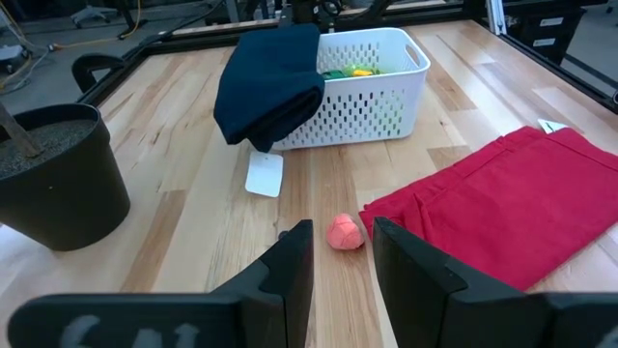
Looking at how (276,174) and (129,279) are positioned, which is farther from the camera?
(276,174)

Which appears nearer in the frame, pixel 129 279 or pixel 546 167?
pixel 129 279

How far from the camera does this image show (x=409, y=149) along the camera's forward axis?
1.170ft

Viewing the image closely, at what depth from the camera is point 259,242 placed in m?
0.280

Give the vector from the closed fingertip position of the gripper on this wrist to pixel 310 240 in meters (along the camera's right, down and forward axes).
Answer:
(-0.011, -0.001, -0.020)

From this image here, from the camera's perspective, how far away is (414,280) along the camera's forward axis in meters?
0.071

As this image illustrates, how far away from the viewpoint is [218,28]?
2.526 ft

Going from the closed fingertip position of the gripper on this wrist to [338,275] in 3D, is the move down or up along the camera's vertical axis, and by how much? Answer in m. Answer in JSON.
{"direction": "down", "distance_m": 0.058}

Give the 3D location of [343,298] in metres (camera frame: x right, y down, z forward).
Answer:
(0.023, 0.090, 0.233)

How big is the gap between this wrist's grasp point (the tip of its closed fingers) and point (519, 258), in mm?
193

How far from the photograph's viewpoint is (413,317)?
0.073 m

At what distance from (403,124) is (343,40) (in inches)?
6.30

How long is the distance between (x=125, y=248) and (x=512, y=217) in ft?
1.126

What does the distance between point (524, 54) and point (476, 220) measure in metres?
0.422

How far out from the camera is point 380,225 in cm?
9.8

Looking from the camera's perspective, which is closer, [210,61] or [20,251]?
[20,251]

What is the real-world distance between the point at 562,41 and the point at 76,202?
0.968 meters

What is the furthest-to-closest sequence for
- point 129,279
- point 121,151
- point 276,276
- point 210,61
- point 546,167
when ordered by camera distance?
point 210,61 → point 121,151 → point 546,167 → point 129,279 → point 276,276

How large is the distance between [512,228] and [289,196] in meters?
0.198

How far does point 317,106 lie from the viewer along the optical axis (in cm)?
29.0

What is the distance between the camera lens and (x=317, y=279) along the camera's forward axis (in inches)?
9.68

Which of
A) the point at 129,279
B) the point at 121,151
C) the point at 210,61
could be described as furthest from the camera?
the point at 210,61

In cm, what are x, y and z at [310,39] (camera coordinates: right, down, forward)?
(-0.2, -16.7, 37.7)

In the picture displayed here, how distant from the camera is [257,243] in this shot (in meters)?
0.279

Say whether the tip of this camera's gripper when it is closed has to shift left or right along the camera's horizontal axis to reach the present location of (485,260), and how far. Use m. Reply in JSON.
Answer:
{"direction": "right", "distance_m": 0.120}

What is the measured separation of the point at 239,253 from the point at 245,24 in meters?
0.676

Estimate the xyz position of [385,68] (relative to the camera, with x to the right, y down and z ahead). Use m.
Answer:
(0.105, -0.155, 0.444)
